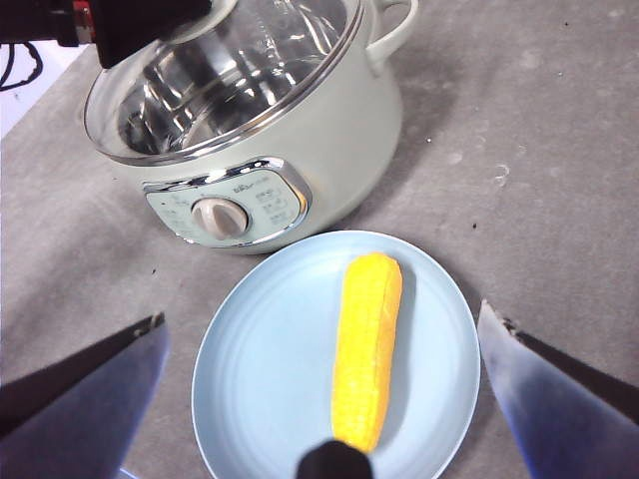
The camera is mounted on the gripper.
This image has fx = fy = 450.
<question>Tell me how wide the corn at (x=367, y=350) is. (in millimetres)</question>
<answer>36 millimetres</answer>
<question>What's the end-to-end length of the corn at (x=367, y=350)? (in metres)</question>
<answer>0.123 metres</answer>
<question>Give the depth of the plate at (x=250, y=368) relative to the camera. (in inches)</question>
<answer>13.3 inches</answer>
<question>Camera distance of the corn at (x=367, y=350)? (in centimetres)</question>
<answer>27.8 centimetres</answer>
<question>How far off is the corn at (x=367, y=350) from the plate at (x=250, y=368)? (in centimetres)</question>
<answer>10.7 centimetres</answer>
